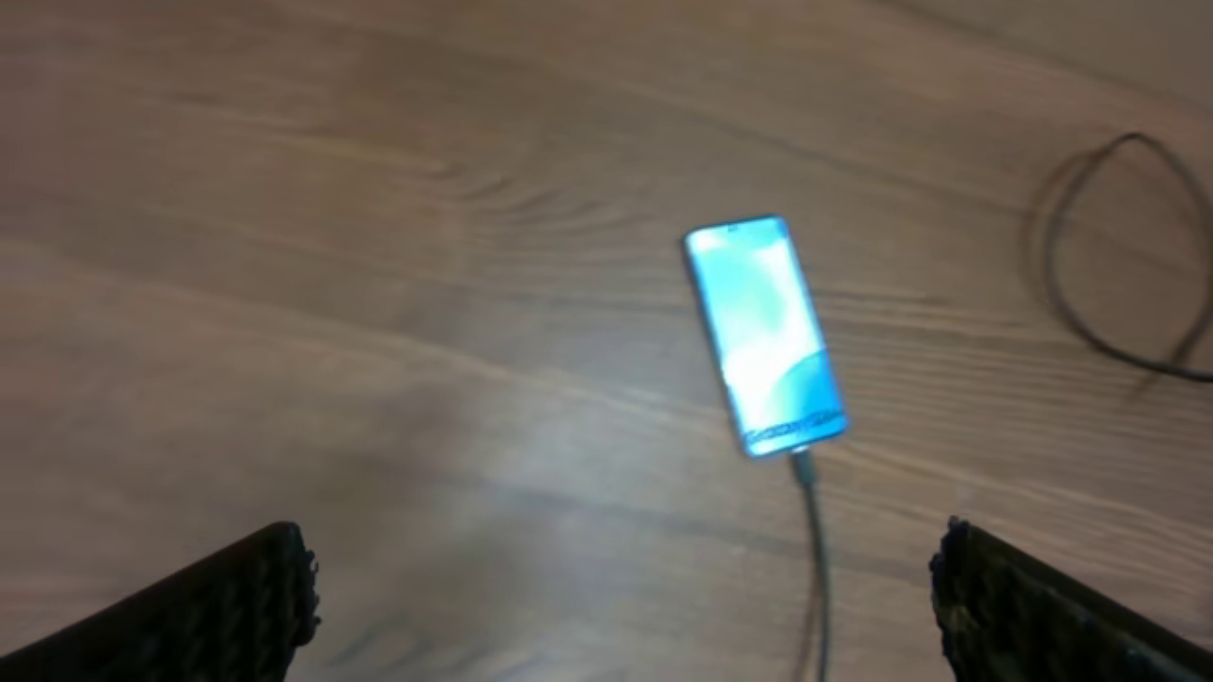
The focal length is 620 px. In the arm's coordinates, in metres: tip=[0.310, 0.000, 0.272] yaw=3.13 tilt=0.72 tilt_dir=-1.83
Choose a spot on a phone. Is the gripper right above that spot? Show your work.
Phone: pixel (755, 302)
Where the gripper would land: (504, 510)
Error right in the image ≈ 0.159 m
Error up in the image ≈ 0.136 m
Image right, in the arm's axes = (cos(yaw), sin(yaw)) = (cos(3.13), sin(3.13)) = (-1.000, 0.012)
Image up, in the arm's axes = (-sin(yaw), cos(yaw)) = (-0.012, -1.000)
Move = error right × image right + error up × image up = 0.159 × (-1.000, 0.012) + 0.136 × (-0.012, -1.000) = (-0.161, -0.134) m
Goal = tip + move = (0.310, 0.000) + (-0.161, -0.134) = (0.149, -0.134) m
Length of the move = √((-0.161)² + (-0.134)²) = 0.209 m
Lined up (within 0.02 m)? 0.209 ≥ 0.02, so no
